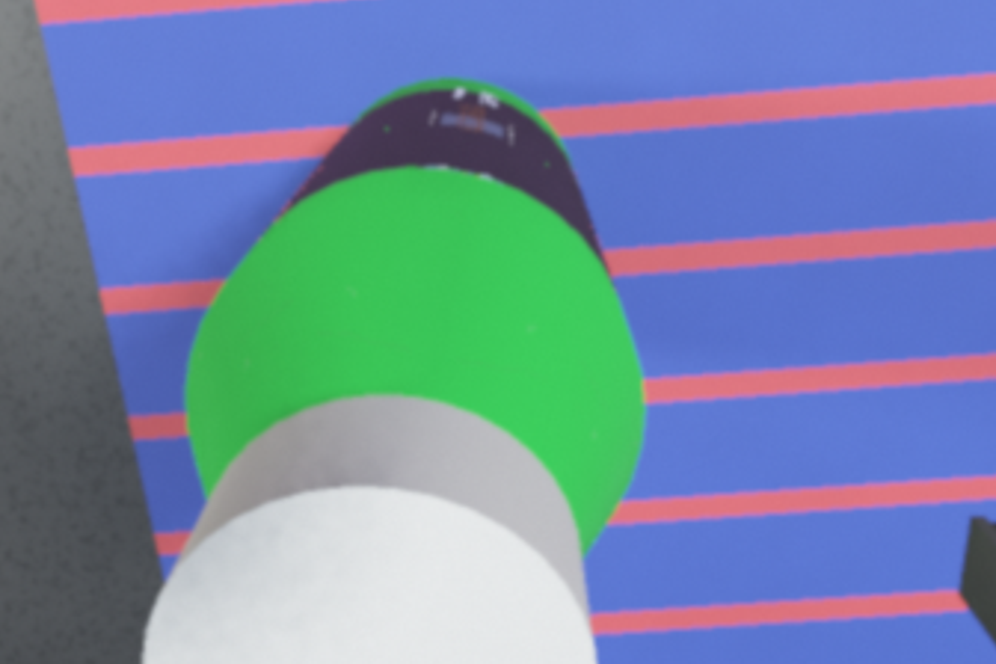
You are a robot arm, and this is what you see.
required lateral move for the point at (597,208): right
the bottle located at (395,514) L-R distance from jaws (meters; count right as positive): 0.003
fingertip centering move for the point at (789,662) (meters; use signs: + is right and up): 0.075, -0.094
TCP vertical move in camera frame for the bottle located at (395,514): up
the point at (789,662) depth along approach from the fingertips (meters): 0.101
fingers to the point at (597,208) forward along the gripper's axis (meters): 0.100
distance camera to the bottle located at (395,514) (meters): 0.061
